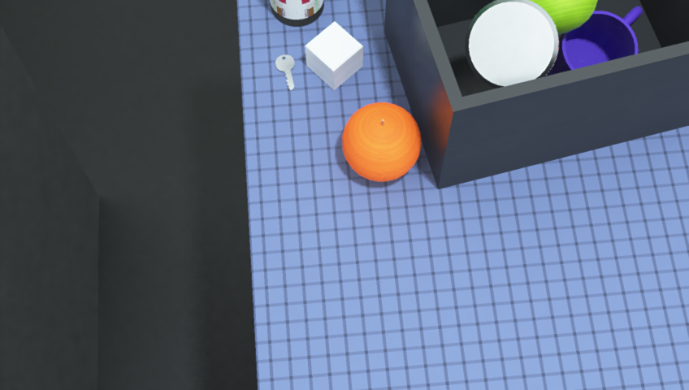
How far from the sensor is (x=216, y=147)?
187.8 cm

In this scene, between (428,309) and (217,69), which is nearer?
(428,309)

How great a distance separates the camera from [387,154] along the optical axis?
3.251 ft

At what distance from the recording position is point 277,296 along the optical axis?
3.286ft

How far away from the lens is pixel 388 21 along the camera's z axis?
108.3 centimetres

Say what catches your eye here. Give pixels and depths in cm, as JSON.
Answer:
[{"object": "key", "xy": [286, 68], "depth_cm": 110.2}, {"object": "can", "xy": [511, 43], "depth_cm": 92.2}]

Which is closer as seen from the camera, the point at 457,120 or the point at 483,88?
the point at 457,120

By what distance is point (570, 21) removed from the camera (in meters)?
0.950

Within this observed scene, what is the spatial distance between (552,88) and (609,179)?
0.628ft

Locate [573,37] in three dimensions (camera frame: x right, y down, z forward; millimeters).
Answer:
(243, -167, 1071)

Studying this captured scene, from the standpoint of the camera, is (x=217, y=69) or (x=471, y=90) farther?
(x=217, y=69)

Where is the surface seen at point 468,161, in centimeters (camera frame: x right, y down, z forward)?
(12.3, -3.3, 100.1)

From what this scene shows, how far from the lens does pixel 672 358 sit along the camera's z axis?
974 millimetres

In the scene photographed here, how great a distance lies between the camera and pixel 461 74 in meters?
1.098

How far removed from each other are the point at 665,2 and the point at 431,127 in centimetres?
30.0

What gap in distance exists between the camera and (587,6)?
94.8 cm

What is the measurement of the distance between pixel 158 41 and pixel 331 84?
0.966 m

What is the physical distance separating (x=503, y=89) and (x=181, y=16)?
47.86 inches
